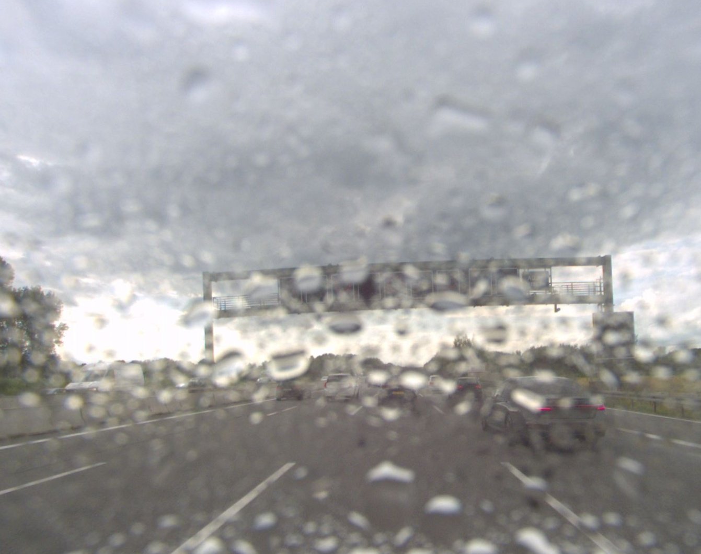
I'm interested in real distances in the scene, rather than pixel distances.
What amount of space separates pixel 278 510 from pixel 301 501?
1.13 ft

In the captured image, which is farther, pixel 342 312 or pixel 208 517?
pixel 342 312

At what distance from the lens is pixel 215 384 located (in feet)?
112

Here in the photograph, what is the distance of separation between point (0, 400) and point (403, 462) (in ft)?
57.2

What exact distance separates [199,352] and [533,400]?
2860 centimetres

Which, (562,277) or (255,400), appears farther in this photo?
(255,400)

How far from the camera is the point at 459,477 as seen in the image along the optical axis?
7180 millimetres

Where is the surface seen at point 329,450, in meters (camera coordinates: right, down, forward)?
(-0.46, 3.62, 10.44)

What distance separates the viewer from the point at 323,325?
3403cm

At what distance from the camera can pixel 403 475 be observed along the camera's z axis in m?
7.57

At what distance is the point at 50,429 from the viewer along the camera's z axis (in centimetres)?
1509

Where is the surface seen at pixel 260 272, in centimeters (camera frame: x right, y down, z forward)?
(-592, -21, 3489)

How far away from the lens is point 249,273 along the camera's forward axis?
35.1 meters

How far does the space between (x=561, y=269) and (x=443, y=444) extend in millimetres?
25138

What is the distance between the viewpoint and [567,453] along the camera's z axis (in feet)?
28.1

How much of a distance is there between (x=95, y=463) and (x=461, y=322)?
2694 cm

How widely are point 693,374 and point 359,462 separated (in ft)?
211

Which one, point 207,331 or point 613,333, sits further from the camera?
point 207,331

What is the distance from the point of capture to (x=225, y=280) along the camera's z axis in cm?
3515

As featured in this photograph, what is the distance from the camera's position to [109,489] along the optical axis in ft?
23.1

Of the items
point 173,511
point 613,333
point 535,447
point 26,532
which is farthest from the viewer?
point 613,333

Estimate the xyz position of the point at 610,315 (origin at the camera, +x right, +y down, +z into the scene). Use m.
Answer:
(16.10, 2.25, 30.44)

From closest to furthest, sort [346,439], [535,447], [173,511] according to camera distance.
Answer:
[173,511]
[535,447]
[346,439]
